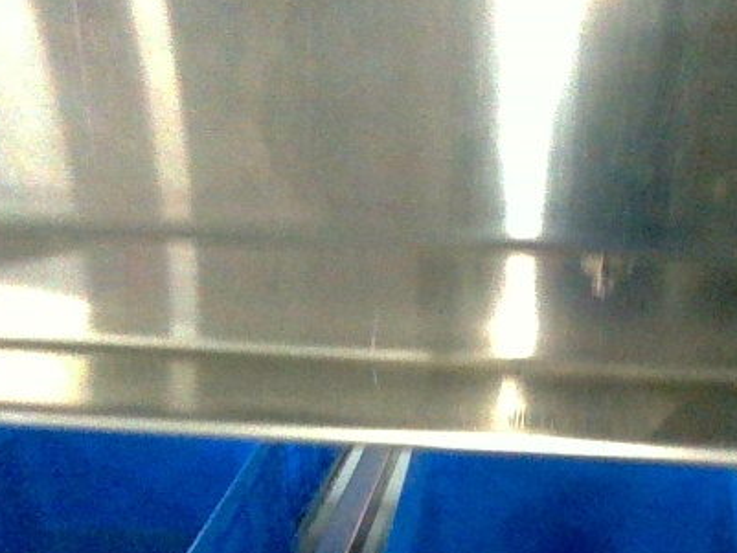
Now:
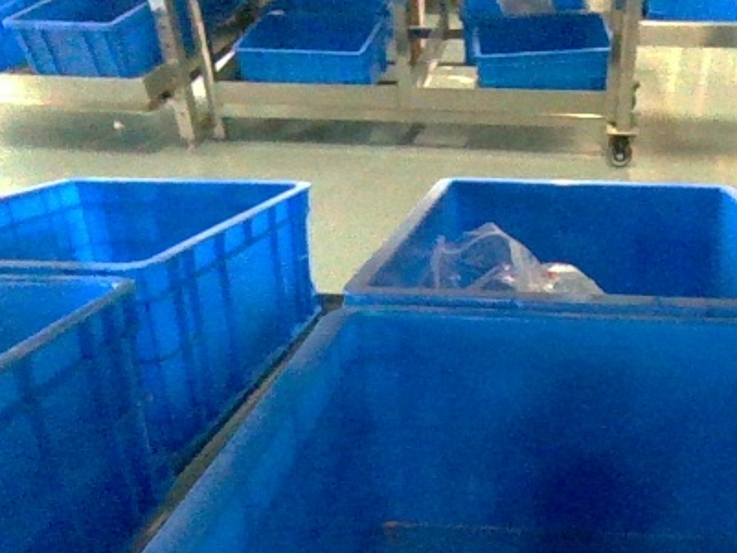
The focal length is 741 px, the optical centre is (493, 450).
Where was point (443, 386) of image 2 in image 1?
[486, 486]
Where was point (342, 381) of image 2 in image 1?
[426, 488]
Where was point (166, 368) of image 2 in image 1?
[289, 461]
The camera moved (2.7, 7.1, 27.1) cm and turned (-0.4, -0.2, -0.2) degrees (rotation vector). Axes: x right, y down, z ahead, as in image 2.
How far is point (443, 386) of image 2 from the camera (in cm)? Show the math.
In image 1: (486, 486)
Lens distortion: small
With the camera's turn undone = (486, 486) rotated by (0.4, 0.2, 0.2) degrees = (488, 481)
Parallax in y = 481 - 386 = 95 px
Pixels from centre = 481 - 450 = 31 px
Depth = (focal length * move down - pixels from centre * move ahead) / parallax = (741 * 7.1 - 31 * 27.1) / 95 = (5261.1 - 840.1) / 95 = 4421 / 95 = 46.5 cm
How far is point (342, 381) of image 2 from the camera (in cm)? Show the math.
In image 1: (426, 488)
Lens distortion: small
With the camera's turn undone = (426, 488) rotated by (0.4, 0.2, 0.2) degrees = (429, 483)
Parallax in y = 483 - 381 = 102 px
Pixels from centre = 483 - 450 = 33 px
Depth = (focal length * move down - pixels from centre * move ahead) / parallax = (741 * 7.1 - 33 * 27.1) / 102 = (5261.1 - 894.3) / 102 = 4366.8 / 102 = 42.8 cm
